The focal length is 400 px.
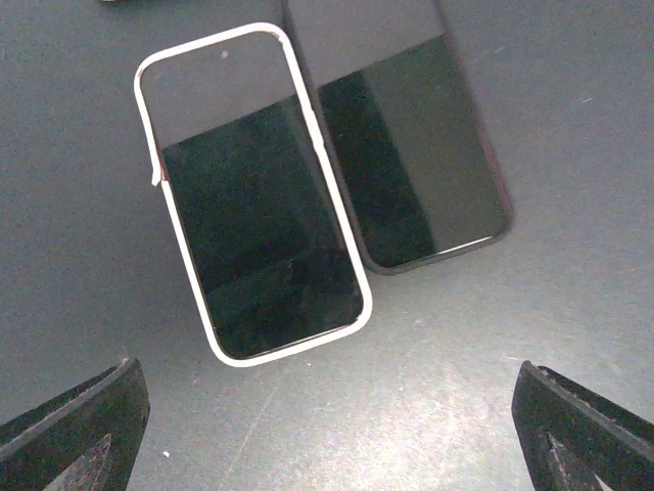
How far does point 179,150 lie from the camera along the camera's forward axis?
0.187 metres

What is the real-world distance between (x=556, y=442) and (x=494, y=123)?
160 millimetres

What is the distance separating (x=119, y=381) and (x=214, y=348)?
0.100 metres

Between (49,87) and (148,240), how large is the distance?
91 millimetres

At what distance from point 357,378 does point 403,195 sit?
0.090 metres

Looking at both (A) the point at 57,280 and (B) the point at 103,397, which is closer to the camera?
(B) the point at 103,397

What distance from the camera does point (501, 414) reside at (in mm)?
189

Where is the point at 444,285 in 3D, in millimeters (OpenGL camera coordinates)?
(56, -18, -193)

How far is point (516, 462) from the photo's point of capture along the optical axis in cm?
18.8

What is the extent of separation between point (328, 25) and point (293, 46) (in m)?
0.021

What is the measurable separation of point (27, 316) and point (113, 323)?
0.135 ft

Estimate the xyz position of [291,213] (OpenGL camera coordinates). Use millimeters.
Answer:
(-17, 16, -186)

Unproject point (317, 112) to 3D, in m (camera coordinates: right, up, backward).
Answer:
(-0.005, 0.067, -0.197)

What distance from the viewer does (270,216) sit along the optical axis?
0.607 ft

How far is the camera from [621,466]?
6.1 centimetres

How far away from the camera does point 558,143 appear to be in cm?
20.0

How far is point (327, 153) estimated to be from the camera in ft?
0.637

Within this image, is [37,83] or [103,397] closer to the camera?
[103,397]

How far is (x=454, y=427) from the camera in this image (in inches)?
7.40

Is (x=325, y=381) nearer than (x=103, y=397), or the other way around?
(x=103, y=397)

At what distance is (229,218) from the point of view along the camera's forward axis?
0.184m
